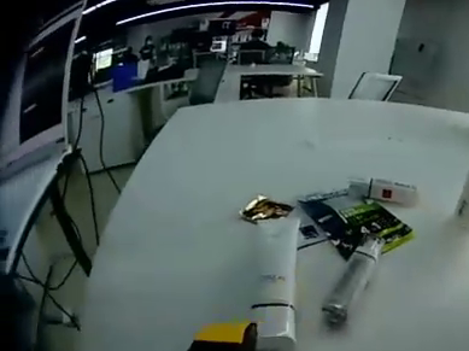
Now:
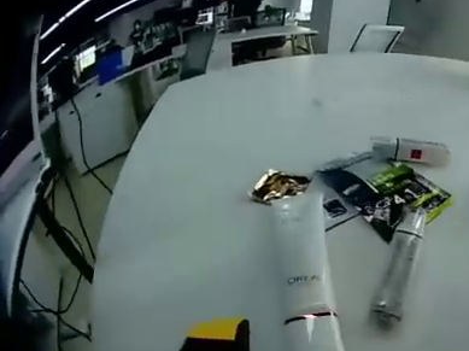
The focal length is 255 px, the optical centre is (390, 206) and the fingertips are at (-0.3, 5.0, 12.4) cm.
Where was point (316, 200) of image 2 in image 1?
[294, 224]
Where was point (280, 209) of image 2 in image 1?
[263, 227]
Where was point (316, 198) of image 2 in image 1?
[294, 222]
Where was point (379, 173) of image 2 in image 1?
[351, 207]
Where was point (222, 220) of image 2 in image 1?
[214, 231]
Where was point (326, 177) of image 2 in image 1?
[306, 207]
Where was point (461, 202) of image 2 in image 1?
[422, 236]
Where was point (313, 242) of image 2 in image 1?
[285, 256]
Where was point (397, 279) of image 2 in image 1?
[348, 289]
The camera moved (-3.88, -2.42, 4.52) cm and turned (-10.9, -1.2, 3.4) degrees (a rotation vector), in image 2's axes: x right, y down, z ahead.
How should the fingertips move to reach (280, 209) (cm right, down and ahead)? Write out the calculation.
Same point in image 1: (263, 227)
Lens distortion: too large to triangulate
Depth ≈ 26.4 cm
Right of the camera ≈ -12.2 cm
Down from the camera ≈ 0.3 cm
From the fingertips = (right, down, depth) - fingertips = (-12.2, 0.3, 26.4) - (-0.3, 5.0, 12.4) = (-11.9, -4.7, 14.0) cm
Between the fingers? no
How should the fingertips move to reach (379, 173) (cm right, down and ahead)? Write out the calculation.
Same point in image 1: (351, 207)
Lens distortion: small
Without the rotation = (351, 207) rotated by (10.9, 1.2, -3.4) degrees = (355, 160)
Disparity in x = 355 - 379 = -24 px
Pixels from centre = 355 - 390 = -35 px
Depth = (focal length × move right - pixels from centre × move ahead) / disparity = (255 × (-3.88) - (-35) × 4.52) / (-24) = (-989.4 - (-158.2)) / (-24) = -831.2 / (-24) = 34.6 cm
Right of the camera ≈ -1.6 cm
Down from the camera ≈ -4.6 cm
From the fingertips = (right, down, depth) - fingertips = (-1.6, -4.6, 34.6) - (-0.3, 5.0, 12.4) = (-1.3, -9.6, 22.2) cm
Between the fingers? no
